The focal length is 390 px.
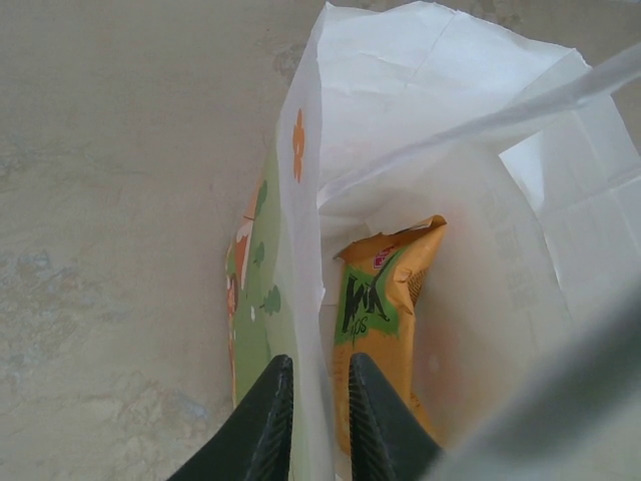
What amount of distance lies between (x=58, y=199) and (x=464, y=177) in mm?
334

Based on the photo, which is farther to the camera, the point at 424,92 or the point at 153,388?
the point at 153,388

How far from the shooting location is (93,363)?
0.31 metres

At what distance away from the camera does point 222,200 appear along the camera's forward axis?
37.8 centimetres

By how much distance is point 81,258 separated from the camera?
33.2 cm

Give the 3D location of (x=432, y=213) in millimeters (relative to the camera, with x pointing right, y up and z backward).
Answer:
(78, 16, -264)

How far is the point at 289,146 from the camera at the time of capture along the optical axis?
0.14 metres

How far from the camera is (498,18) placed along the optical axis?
559 millimetres

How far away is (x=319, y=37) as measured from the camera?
0.465 feet

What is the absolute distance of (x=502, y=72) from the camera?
0.18 meters

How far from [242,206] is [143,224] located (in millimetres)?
91

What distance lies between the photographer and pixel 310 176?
0.386ft

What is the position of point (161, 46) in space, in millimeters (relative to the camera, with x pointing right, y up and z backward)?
(-165, 203, -412)

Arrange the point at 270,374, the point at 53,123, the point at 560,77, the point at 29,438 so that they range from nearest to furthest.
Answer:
1. the point at 270,374
2. the point at 560,77
3. the point at 29,438
4. the point at 53,123

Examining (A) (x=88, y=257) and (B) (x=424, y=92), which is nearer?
(B) (x=424, y=92)

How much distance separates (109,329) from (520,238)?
0.31 m

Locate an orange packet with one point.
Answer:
(387, 311)

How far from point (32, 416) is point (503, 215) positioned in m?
0.36
